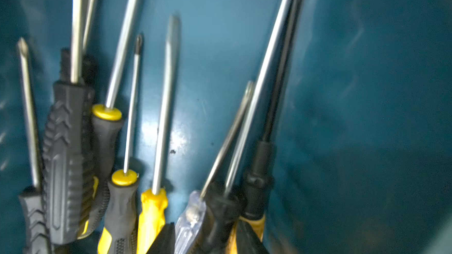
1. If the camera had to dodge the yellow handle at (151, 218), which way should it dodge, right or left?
right
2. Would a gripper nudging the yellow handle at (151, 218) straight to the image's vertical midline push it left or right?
right
